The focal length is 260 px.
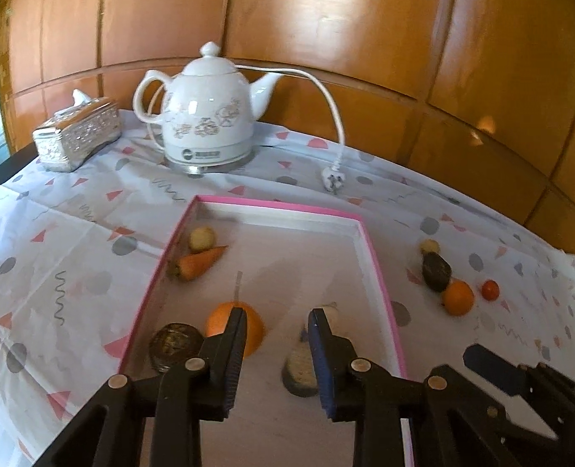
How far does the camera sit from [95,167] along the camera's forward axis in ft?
1.163

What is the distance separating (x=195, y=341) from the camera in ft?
0.503

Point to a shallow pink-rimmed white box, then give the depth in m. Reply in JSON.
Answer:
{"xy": [334, 255], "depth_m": 0.269}

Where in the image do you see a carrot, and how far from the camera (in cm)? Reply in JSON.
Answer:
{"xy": [200, 265], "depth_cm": 21.7}

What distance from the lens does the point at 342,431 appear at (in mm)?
137

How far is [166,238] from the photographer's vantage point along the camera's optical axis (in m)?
0.254

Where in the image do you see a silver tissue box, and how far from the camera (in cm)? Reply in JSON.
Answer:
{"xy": [76, 135], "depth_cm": 32.6}

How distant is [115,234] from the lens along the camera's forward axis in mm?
246

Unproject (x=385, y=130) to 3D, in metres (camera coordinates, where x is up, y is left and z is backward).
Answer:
(0.196, -0.186, -0.440)

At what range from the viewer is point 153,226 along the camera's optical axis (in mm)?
265

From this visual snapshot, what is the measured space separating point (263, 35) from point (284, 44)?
4.6 cm

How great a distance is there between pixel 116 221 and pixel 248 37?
1.307 ft

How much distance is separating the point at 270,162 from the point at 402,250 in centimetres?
24.9

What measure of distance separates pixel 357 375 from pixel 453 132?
1.662 feet

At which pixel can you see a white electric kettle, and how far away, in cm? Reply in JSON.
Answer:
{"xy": [211, 114], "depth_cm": 31.4}

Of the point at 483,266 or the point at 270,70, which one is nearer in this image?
the point at 483,266

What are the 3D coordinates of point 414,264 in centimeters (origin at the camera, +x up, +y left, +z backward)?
(-3.6, -15.6, -28.7)

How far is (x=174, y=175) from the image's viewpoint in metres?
0.349

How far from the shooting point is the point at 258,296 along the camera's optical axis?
0.709 feet

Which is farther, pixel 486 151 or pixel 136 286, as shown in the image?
pixel 486 151

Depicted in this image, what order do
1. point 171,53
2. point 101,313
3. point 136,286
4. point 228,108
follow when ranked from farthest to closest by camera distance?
point 171,53 → point 228,108 → point 136,286 → point 101,313
